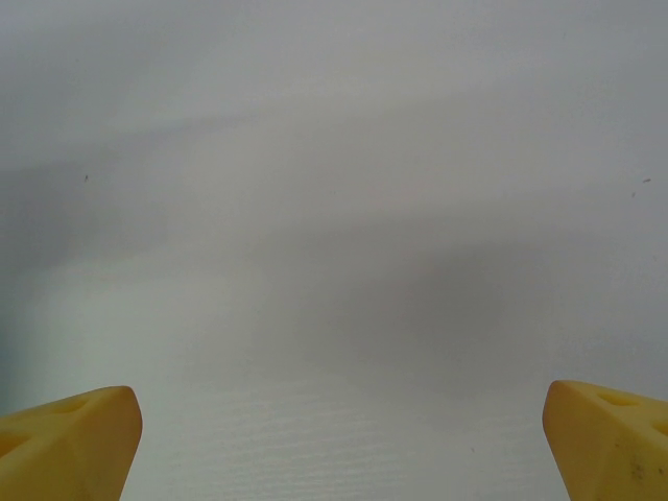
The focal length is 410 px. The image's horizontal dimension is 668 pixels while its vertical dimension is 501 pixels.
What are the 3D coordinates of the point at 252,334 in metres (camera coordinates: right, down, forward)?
(-0.047, 0.048, 0.229)

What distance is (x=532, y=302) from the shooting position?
21.1 centimetres

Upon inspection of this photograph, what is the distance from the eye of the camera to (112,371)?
9.23 inches

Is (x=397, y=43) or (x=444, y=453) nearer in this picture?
(x=444, y=453)

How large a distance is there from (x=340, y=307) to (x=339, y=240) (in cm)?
4.1

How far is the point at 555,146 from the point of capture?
0.243 metres

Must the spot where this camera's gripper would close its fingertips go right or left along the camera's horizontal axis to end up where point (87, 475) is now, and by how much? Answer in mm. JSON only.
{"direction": "left", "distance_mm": 48}

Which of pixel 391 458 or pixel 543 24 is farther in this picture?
pixel 543 24

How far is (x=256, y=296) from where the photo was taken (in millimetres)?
237

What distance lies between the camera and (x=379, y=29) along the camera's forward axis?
0.303 metres

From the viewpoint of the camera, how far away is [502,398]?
0.196m

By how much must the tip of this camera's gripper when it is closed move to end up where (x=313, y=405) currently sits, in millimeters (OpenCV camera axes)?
(-13, 44, 116)

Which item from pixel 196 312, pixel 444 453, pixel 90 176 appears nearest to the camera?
pixel 444 453

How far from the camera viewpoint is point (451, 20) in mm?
295

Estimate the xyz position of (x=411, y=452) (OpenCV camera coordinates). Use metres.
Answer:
(0.036, 0.097, 0.194)

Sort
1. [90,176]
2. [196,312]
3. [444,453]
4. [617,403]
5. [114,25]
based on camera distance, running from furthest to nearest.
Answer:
[114,25] → [90,176] → [196,312] → [444,453] → [617,403]

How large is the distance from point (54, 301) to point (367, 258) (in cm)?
20.2

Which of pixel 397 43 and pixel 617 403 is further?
pixel 397 43

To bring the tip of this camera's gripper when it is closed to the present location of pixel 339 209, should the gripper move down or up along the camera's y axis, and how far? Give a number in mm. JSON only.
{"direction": "up", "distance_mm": 60}

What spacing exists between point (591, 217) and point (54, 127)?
38.5 centimetres

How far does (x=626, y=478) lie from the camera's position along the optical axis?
0.070 meters

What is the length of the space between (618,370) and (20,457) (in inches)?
8.90

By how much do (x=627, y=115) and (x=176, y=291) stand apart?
29.3 cm

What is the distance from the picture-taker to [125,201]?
11.03 inches

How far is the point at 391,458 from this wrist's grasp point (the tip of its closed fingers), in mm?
122

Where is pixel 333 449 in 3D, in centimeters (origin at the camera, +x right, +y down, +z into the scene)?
(-0.1, 9.8, 20.0)

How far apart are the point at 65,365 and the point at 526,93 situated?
13.06 inches
